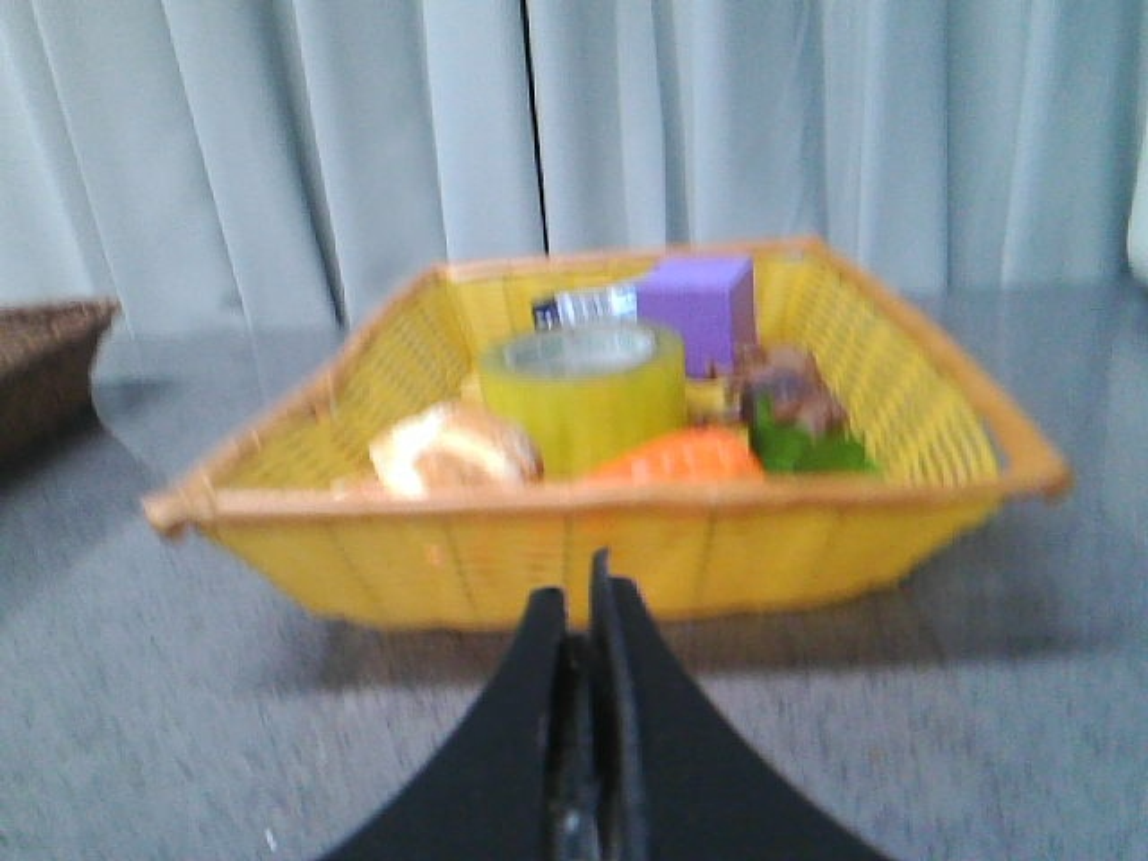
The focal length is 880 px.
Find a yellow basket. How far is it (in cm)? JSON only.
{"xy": [452, 560], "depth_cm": 28.7}
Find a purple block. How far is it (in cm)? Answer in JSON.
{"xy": [700, 296], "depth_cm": 52.8}
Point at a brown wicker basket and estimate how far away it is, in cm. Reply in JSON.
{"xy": [49, 339], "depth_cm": 54.8}
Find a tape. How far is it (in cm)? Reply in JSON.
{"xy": [596, 390], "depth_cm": 42.3}
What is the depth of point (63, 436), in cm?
58.5
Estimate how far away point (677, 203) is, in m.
0.75
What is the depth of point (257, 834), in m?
0.26
